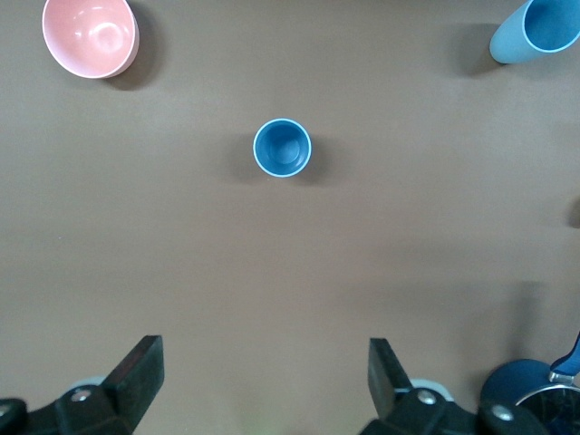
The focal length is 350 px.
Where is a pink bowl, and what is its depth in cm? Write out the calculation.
Position in the image: (91, 37)
Opposite edges: (44, 39), (139, 39)
Apparent size = 139 - 44 = 95 px
Real size ≈ 13.7 cm
Distance from the camera = focal length * real size / apparent size = 350 * 13.7 / 95 = 50.5 cm
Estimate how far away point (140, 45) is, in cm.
55.4
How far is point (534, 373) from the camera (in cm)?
59.7
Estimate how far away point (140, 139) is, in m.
0.582
